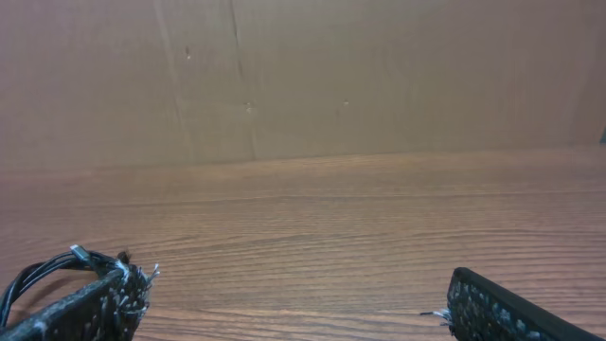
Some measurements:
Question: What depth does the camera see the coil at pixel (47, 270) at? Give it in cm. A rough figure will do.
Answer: 35

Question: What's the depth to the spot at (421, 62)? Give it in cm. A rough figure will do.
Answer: 54

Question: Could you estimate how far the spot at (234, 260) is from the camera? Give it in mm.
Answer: 379

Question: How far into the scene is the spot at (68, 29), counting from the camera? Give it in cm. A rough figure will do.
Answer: 57

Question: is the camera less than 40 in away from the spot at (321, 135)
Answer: yes

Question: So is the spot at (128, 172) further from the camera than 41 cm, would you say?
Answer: yes

